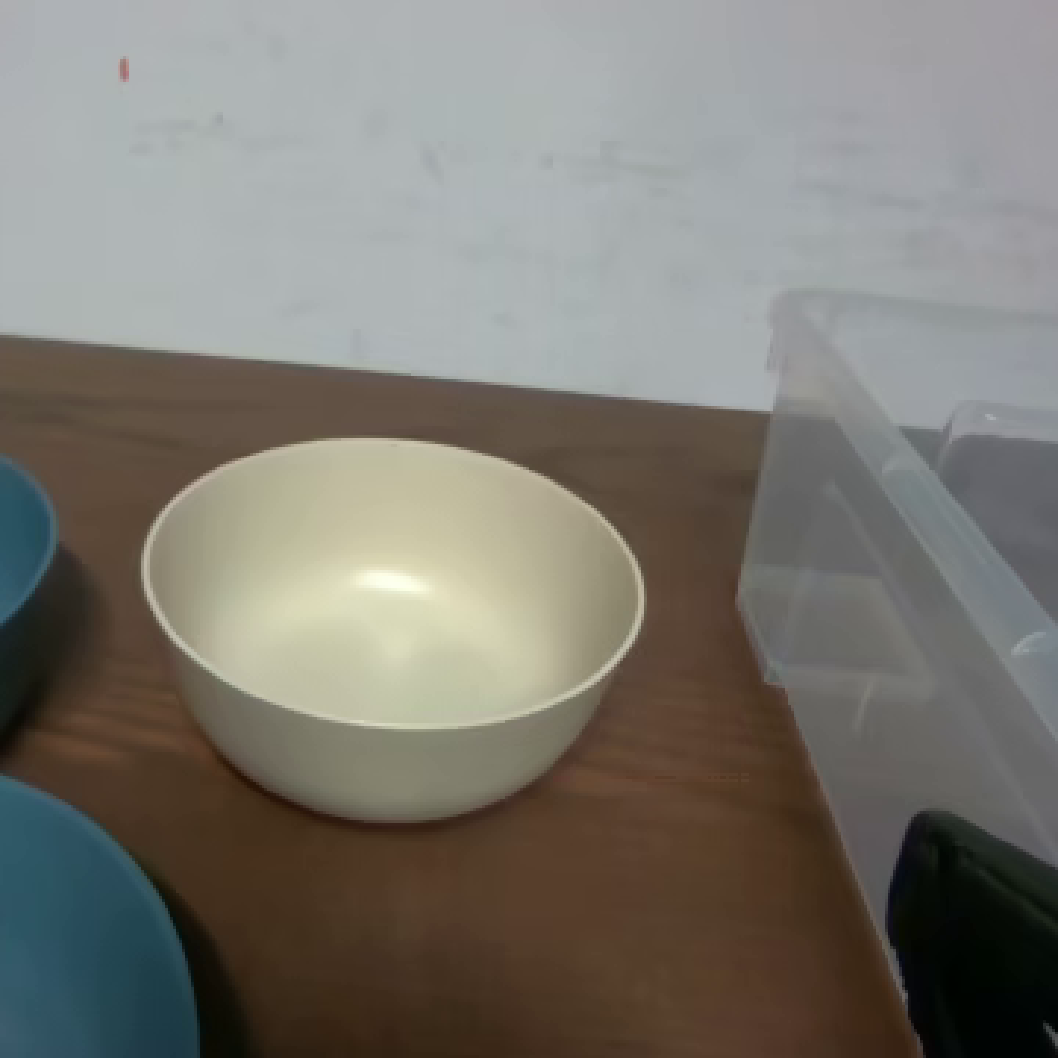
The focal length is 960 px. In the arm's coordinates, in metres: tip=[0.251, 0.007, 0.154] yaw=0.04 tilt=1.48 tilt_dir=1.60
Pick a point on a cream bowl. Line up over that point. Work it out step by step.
Cream bowl: pixel (395, 592)
Where the gripper would land: below the image
Gap right in the image ~ 0.007 m
Gap up in the image ~ 0.256 m
Image right, in the arm's axes = (cos(yaw), sin(yaw)) = (cos(0.04), sin(0.04)) = (0.999, 0.040)
Image up, in the arm's axes = (-sin(yaw), cos(yaw)) = (-0.040, 0.999)
Move = gap right * image right + gap up * image up = 0.007 * (0.999, 0.040) + 0.256 * (-0.040, 0.999) = (-0.003, 0.256) m
Goal = tip + move = (0.251, 0.007) + (-0.003, 0.256) = (0.248, 0.263) m
Distance to move = sqrt((-0.003)**2 + 0.256**2) = 0.256 m
Lined up to begin with (within 0.02 m)? 0.256 >= 0.02, so no
